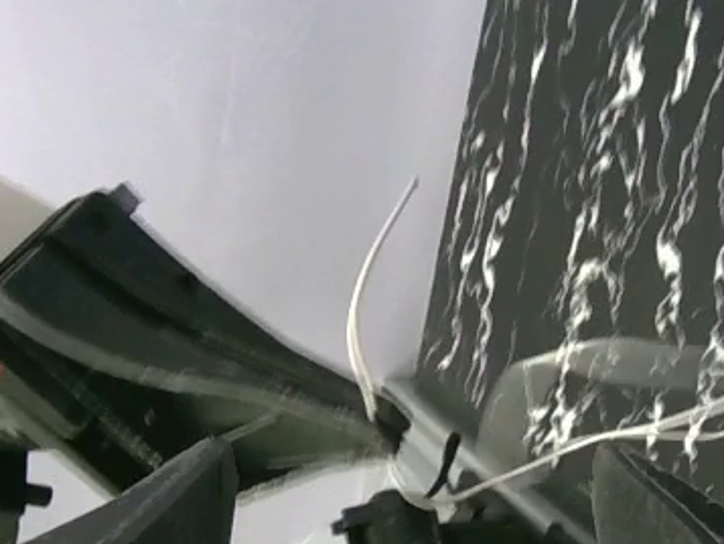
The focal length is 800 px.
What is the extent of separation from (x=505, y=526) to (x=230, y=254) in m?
0.385

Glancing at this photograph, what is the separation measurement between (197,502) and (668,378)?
433 millimetres

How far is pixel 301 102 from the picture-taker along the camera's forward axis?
796mm

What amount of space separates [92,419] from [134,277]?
1.82 inches

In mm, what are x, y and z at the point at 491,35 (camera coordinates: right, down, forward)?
(121, -216, 749)

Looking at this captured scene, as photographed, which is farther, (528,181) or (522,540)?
(528,181)

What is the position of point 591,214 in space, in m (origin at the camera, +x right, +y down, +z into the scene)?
(0.170, -0.042, 0.583)

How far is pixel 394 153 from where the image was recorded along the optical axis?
840mm

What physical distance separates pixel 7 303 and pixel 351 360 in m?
0.652

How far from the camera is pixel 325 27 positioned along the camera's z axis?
788mm

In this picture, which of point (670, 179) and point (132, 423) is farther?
point (670, 179)

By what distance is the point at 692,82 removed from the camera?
50.3cm

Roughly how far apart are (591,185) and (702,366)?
0.175 m

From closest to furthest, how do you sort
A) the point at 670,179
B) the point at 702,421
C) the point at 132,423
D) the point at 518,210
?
1. the point at 132,423
2. the point at 702,421
3. the point at 670,179
4. the point at 518,210

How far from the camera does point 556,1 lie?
655 millimetres

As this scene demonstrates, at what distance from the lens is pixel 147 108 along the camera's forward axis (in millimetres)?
750

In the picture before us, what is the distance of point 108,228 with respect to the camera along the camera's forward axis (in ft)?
0.815

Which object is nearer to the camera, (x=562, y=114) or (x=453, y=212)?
(x=562, y=114)

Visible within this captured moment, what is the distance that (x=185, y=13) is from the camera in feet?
2.436

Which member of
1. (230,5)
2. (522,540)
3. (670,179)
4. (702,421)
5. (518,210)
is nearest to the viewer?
(702,421)

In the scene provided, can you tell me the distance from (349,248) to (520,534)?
0.368 meters

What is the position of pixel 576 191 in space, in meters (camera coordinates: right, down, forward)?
(0.164, -0.060, 0.602)

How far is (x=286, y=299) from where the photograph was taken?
0.838m
